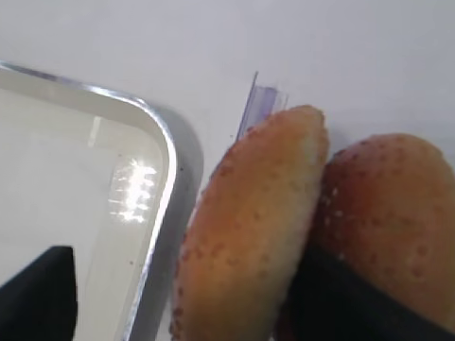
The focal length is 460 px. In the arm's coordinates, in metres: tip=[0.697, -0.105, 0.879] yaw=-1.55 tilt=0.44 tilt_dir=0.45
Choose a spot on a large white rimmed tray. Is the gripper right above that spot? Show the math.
Large white rimmed tray: at (9, 161)
Where the gripper would land: (184, 275)
Offset right in the picture ~ -0.102 m
Offset up in the picture ~ 0.035 m
Picture right, in the arm's axes = (cos(yaw), sin(yaw)) = (cos(-1.55), sin(-1.55)) = (0.021, -1.000)
Picture up, in the arm's axes = (-sin(yaw), cos(yaw)) = (1.000, 0.021)
Move = offset right * picture right + offset up * picture up = -0.102 * (0.021, -1.000) + 0.035 * (1.000, 0.021) = (0.033, 0.103) m
Goal = tip + move = (0.697, -0.105) + (0.033, 0.103) = (0.730, -0.002) m
Length of the move = sqrt(0.033**2 + 0.103**2) = 0.108 m
Lined up (within 0.02 m)? 0.108 >= 0.02, so no
